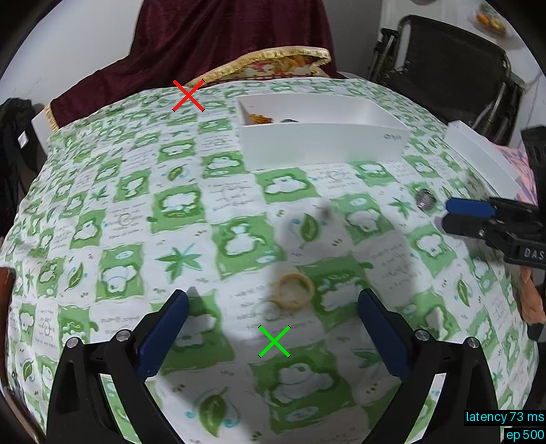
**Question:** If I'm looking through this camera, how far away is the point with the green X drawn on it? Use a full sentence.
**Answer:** The depth of the point with the green X drawn on it is 10.0 centimeters.

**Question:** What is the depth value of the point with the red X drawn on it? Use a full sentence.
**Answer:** The distance from the camera to the point with the red X drawn on it is 34.5 centimeters.

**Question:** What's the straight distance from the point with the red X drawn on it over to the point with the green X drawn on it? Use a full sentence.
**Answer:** Between the point with the red X drawn on it and the point with the green X drawn on it, the distance is 45.8 centimeters.

